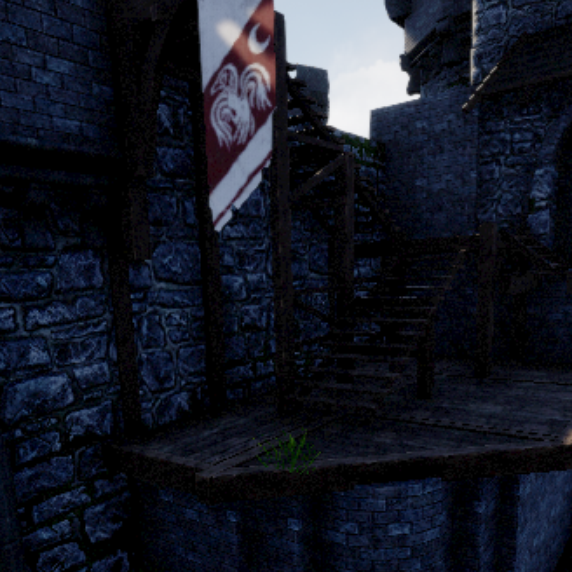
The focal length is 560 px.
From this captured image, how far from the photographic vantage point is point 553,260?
14141 mm

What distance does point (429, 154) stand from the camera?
54.4 ft

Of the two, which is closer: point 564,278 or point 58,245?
point 58,245

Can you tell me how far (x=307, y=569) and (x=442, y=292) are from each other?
6.06 metres

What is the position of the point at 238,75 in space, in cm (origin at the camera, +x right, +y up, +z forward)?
(-61, 239, 711)

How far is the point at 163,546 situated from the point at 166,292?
4.46 metres

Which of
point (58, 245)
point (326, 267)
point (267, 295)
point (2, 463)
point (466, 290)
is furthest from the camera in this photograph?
point (466, 290)

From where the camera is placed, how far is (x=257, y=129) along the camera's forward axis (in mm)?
6987

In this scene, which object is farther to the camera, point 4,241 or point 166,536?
point 166,536

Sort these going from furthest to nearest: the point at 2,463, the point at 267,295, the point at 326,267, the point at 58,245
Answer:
the point at 326,267 > the point at 267,295 > the point at 58,245 > the point at 2,463

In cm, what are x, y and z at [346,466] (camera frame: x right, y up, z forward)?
(82, -252, 751)

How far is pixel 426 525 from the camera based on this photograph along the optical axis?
7.68m

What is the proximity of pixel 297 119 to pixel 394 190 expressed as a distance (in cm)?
685

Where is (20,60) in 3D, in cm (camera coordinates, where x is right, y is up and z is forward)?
(-339, 278, 740)

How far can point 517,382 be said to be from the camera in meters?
12.5

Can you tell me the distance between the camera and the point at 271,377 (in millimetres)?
12503

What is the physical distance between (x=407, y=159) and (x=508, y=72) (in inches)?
121

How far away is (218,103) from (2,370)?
453 cm

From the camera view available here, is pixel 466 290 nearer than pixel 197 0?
No

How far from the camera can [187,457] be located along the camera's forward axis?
791 centimetres

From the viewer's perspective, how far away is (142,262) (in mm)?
9495

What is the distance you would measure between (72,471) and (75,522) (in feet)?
2.77

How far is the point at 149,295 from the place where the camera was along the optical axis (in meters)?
9.59
